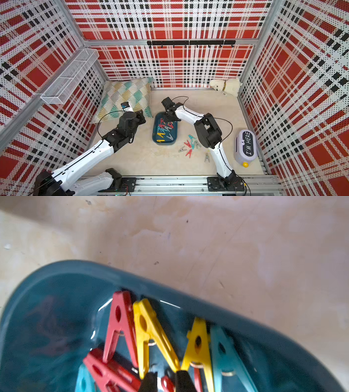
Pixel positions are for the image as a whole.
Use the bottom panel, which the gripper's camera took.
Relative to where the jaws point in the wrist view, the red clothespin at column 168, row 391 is 37 mm down.
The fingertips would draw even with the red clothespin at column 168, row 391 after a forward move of 22 mm.
